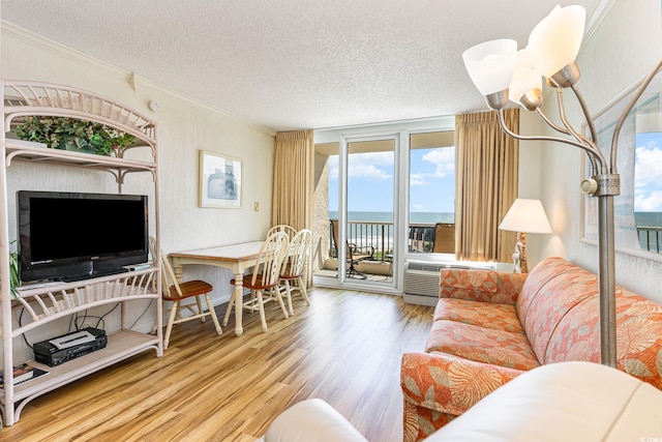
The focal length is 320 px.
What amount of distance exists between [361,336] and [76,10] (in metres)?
3.19

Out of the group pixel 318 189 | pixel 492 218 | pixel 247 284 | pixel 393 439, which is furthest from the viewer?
pixel 318 189

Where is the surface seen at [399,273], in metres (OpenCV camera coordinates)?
(0.98, 0.75, 4.56)

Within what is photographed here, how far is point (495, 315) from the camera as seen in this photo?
222cm

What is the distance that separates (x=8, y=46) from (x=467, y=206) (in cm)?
441

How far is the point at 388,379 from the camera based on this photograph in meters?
2.24

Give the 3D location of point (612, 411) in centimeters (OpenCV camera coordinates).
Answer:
(38, 26, 43)

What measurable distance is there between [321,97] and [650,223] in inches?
114

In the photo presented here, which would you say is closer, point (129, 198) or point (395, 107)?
point (129, 198)

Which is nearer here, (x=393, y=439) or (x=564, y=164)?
(x=393, y=439)

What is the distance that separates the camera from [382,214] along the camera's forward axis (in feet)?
16.2

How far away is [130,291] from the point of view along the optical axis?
2371mm

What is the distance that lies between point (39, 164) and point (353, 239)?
3882mm

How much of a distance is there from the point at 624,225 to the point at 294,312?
3040 mm

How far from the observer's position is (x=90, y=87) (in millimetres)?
2602

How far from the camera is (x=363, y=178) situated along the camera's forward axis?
484 cm

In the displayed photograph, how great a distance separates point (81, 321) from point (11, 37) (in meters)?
2.08

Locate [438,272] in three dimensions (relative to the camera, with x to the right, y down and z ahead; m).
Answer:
(1.35, 0.65, 4.05)

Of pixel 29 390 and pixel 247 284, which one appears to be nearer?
pixel 29 390

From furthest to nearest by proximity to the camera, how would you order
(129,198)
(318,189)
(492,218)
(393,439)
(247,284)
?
(318,189) → (492,218) → (247,284) → (129,198) → (393,439)

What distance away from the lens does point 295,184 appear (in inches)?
191

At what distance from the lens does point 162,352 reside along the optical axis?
2607 mm

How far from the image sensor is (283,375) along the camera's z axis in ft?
7.52
